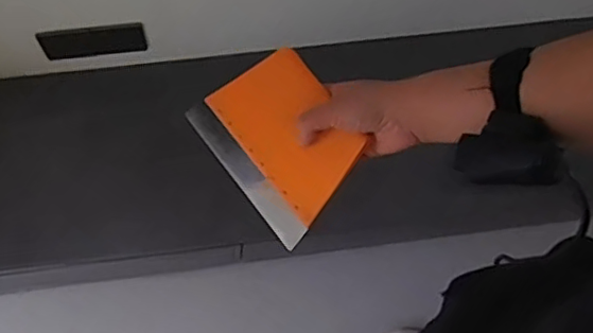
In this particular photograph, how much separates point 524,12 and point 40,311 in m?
1.105

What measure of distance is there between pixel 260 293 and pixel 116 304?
32.0cm

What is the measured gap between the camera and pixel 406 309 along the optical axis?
1.446 meters

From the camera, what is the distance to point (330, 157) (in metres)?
0.585

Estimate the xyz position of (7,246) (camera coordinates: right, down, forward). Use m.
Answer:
(-0.534, 0.148, 1.156)

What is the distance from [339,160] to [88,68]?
2.366 ft

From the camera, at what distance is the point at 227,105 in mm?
626

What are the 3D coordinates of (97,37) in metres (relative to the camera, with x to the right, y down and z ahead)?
(-0.336, -0.217, 1.053)

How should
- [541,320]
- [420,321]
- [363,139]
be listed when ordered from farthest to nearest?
[420,321] → [363,139] → [541,320]

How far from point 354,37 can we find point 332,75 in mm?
83

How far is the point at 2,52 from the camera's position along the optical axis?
109.7 cm

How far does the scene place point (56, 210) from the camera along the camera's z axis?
3.907ft

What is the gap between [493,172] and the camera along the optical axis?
0.452m

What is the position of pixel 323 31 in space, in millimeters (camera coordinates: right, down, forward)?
(49, -256, 1206)

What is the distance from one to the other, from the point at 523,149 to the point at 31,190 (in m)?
0.977

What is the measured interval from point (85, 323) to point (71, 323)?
2.8 cm

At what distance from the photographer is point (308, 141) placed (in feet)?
1.909

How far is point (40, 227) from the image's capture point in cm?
118.2

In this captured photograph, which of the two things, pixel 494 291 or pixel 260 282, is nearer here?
pixel 494 291

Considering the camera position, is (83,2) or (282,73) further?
(83,2)

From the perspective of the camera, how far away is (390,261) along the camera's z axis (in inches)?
55.83

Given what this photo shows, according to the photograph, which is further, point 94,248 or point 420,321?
point 420,321

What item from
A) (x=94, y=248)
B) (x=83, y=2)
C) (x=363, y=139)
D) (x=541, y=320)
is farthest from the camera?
(x=94, y=248)
